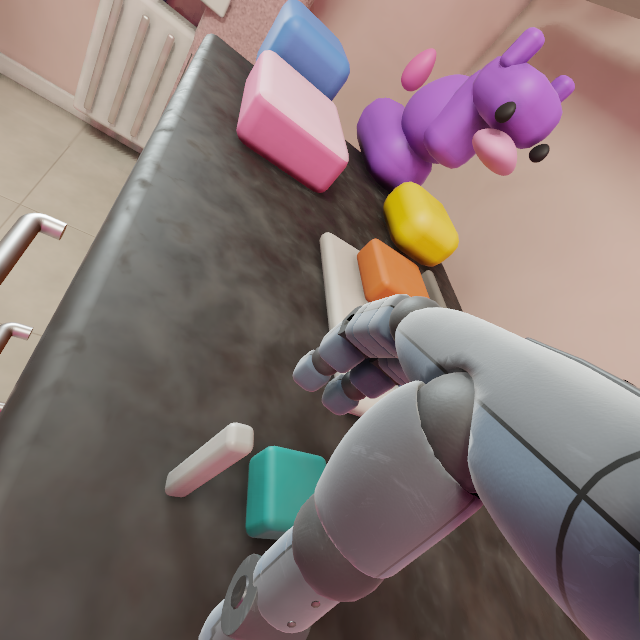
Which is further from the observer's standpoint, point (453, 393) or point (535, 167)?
point (535, 167)

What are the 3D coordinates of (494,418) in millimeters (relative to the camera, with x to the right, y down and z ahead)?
(28, 16, 59)

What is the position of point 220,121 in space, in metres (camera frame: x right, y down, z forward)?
(-0.140, -0.279, 0.518)

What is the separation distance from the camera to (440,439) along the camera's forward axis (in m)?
0.067

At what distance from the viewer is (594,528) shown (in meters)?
0.043

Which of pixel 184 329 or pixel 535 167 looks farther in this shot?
pixel 535 167

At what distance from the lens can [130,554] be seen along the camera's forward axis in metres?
0.185

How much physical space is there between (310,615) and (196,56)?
76.3 cm

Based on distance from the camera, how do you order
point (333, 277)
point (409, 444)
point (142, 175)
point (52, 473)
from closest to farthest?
point (409, 444)
point (52, 473)
point (142, 175)
point (333, 277)

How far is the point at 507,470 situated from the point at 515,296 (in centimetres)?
107.8

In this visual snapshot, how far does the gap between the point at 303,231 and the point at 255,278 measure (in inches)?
5.84

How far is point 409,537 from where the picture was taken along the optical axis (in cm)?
6.9

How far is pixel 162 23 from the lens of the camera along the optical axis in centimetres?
125.2

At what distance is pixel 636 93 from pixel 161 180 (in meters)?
1.209

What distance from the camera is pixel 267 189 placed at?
0.493 metres

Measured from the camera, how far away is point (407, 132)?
28.66 inches

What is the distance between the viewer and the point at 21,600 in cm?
15.4

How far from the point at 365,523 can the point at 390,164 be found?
791 mm

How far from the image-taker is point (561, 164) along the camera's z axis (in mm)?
1040

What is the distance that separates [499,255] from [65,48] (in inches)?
69.70

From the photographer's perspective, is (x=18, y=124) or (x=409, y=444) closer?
(x=409, y=444)

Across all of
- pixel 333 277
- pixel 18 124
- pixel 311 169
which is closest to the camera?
pixel 333 277

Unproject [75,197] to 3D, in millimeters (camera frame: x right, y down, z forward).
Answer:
(-900, -451, 1355)
